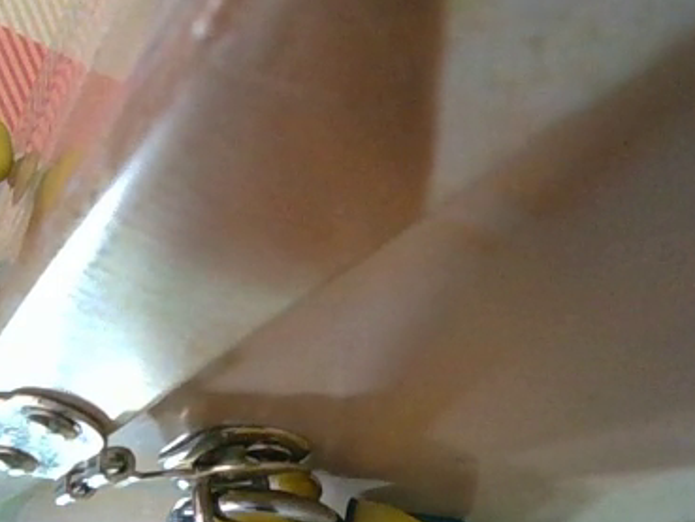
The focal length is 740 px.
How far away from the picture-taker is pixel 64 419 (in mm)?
89

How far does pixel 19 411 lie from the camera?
0.290 ft

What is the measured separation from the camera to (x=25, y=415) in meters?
0.09

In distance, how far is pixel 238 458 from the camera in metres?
0.09

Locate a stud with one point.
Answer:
(27, 428)

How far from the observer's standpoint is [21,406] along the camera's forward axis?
0.09 meters

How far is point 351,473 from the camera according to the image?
98 millimetres

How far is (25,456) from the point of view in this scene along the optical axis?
0.09 meters

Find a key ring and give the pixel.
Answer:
[243,479]
